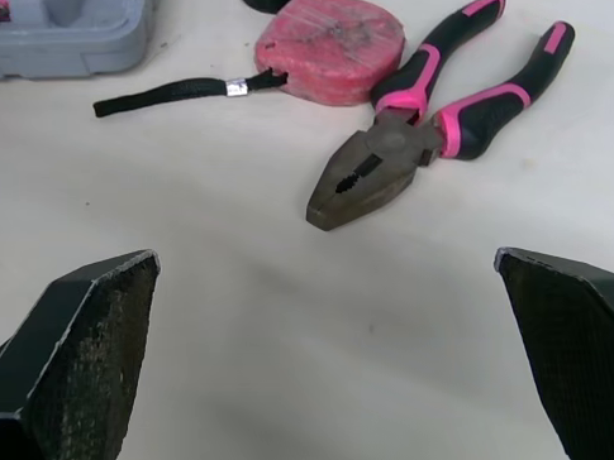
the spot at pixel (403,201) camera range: 0.189 m.
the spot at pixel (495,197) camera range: 0.190 m.
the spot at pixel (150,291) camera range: 0.098 m.
